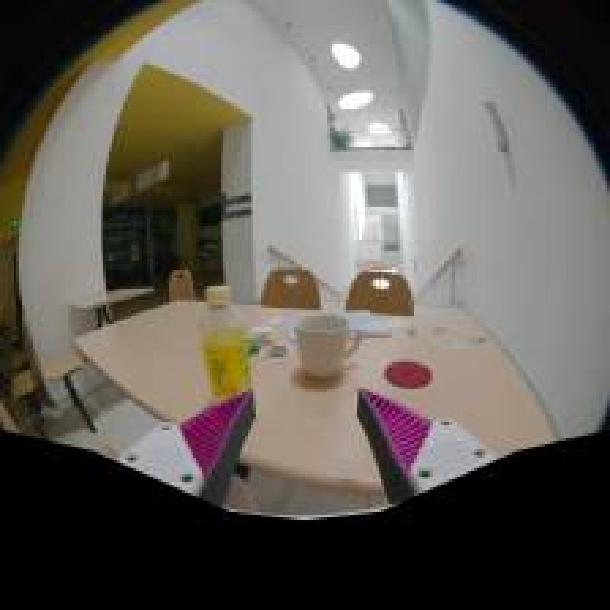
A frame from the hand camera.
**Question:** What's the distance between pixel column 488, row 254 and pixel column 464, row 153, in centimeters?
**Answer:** 163.9 centimeters

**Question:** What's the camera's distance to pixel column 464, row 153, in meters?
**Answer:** 2.450 meters

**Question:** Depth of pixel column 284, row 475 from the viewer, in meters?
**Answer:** 0.205 meters

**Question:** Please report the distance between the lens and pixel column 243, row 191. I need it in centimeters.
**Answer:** 332.7 centimeters

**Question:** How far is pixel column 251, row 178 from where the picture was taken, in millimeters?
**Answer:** 3225 millimeters

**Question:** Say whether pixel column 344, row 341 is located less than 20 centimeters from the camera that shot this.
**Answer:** No

